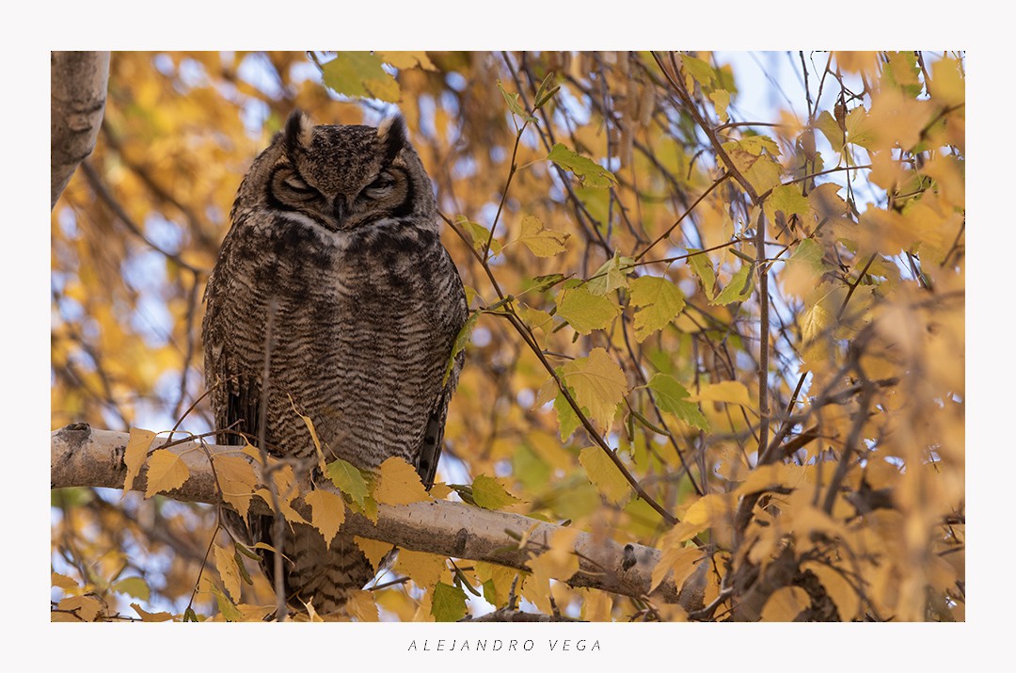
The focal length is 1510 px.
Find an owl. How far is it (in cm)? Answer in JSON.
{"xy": [332, 327], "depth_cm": 144.1}
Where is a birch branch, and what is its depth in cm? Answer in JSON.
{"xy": [395, 524], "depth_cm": 138.0}
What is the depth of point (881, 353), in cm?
102.4
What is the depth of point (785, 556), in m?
1.059
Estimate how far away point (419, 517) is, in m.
1.377
